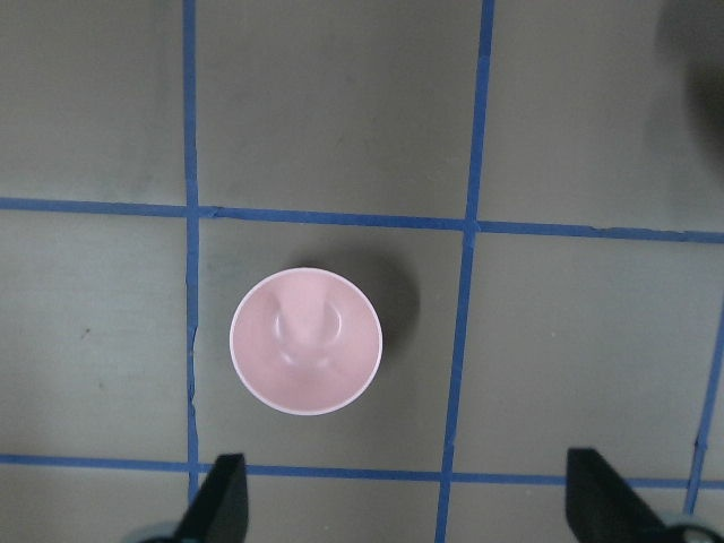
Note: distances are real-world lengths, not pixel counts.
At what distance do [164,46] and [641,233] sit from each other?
0.421 m

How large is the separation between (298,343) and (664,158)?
345 millimetres

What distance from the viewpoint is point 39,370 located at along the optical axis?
0.465 meters

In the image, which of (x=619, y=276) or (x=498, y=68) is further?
(x=619, y=276)

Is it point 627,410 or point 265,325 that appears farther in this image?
point 627,410

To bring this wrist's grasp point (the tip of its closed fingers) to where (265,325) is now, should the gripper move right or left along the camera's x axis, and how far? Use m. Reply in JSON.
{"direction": "left", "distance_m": 0.096}

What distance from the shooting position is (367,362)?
427 millimetres

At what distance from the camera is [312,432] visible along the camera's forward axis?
18.96 inches

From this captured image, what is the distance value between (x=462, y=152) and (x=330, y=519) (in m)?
0.359

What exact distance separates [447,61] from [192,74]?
20.2 cm

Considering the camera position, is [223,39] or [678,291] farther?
[678,291]

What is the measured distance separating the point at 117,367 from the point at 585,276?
1.372 ft

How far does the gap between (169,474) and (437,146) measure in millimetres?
382

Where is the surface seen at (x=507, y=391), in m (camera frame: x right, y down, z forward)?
(0.130, 0.107, 0.475)

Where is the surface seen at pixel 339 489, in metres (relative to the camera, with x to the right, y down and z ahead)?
(-0.022, 0.203, 0.493)

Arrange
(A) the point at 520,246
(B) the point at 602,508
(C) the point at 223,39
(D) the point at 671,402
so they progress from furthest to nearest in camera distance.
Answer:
(D) the point at 671,402 > (A) the point at 520,246 > (C) the point at 223,39 > (B) the point at 602,508

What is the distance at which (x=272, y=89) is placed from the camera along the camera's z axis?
420 millimetres

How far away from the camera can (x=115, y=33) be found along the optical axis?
409 mm

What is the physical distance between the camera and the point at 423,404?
18.77 inches

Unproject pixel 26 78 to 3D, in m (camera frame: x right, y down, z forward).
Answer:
(-0.268, -0.155, 0.415)

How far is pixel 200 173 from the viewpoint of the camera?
43.3cm

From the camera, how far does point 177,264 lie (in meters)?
0.448

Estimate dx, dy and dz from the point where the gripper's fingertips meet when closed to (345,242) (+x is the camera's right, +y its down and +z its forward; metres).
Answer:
(-0.027, -0.084, 0.286)

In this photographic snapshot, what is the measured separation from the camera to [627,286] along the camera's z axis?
0.456 metres

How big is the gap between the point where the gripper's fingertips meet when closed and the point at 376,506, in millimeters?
374

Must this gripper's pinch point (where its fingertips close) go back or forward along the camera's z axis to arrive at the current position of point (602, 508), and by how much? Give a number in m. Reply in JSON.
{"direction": "back", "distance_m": 0.036}

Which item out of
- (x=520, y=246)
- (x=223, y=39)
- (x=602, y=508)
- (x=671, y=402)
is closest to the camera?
(x=602, y=508)
